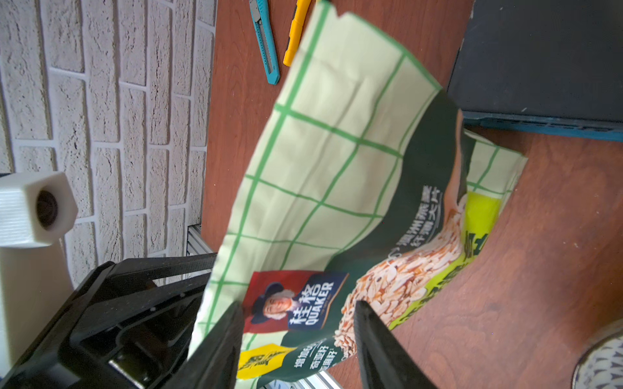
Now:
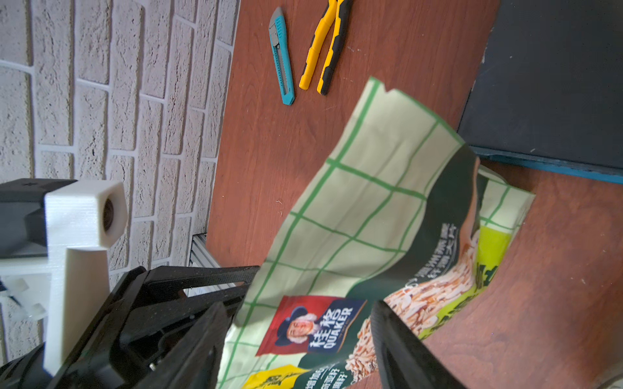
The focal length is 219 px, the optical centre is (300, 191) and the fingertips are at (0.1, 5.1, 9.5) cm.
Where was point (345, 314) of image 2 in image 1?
[325, 290]
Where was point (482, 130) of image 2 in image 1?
[471, 91]
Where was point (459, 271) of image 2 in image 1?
[445, 238]
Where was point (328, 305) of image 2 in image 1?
[306, 280]
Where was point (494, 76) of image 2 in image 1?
[483, 33]
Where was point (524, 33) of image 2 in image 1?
out of view
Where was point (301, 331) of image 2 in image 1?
[278, 308]
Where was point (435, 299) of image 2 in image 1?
[422, 269]
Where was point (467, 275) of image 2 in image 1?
[454, 243]
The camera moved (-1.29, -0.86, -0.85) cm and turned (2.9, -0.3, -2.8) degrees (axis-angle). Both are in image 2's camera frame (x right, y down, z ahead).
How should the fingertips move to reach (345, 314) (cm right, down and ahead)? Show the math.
In image 1: (325, 290)
Lens distortion: small
Corrected for the turn = (325, 290) rotated by (-2.9, 0.3, 2.8) degrees = (322, 305)
Shift in x = 322 - 345 = -23 px
Pixels from centre = 322 - 300 = 22 px
Depth = (focal length * move right - pixels from centre * move ahead) / shift = (219 * (-1.29) - 22 * (-0.85)) / (-23) = (-282.51 - (-18.7)) / (-23) = -263.81 / (-23) = 11.5 cm
Right of the camera ≈ 2.4 cm
Down from the camera ≈ 6.1 cm
Offset = (right, down, depth) - fingertips = (2.4, 6.1, 11.5) - (0.1, 5.1, 9.5) = (2.3, 1.0, 2.0) cm
If I closed now, would that point be between the fingertips? maybe
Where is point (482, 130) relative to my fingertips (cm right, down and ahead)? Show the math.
In image 1: (471, 91)
Lens distortion: small, but non-square pixels can throw off triangulation
Depth by eye ≈ 17.1 cm
Right of the camera ≈ 14.3 cm
Down from the camera ≈ -4.5 cm
Offset = (right, down, depth) - fingertips = (14.3, -4.5, 17.1) - (0.1, 5.1, 9.5) = (14.2, -9.6, 7.6) cm
If I closed now, would that point be between the fingertips? no
